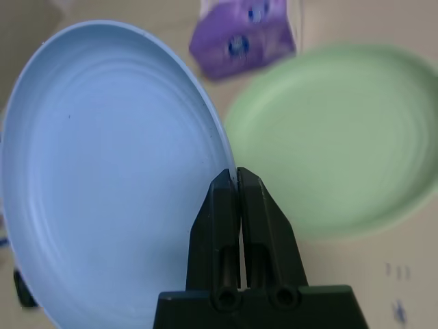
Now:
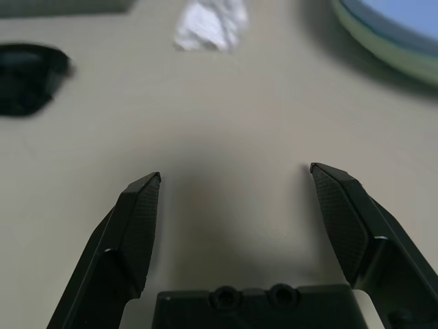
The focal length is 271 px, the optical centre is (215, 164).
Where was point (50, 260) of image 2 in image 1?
out of view
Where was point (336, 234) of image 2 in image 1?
on the gripper
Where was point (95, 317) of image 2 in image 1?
on the gripper
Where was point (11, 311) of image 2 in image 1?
out of view
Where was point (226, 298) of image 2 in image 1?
on the gripper
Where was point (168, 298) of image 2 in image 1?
on the gripper
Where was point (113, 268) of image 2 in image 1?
on the gripper
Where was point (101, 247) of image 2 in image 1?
on the gripper
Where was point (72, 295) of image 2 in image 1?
on the gripper
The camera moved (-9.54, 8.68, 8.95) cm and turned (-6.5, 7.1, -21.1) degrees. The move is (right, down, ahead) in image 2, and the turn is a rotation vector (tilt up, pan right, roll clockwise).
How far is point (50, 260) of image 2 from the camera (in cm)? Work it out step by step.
Match in image 1: out of view, so can't triangulate
Depth by eye ~ 15.7 cm
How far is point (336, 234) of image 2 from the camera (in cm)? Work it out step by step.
Match in image 1: it moves with the camera, so can't triangulate
Depth by eye ~ 10.1 cm
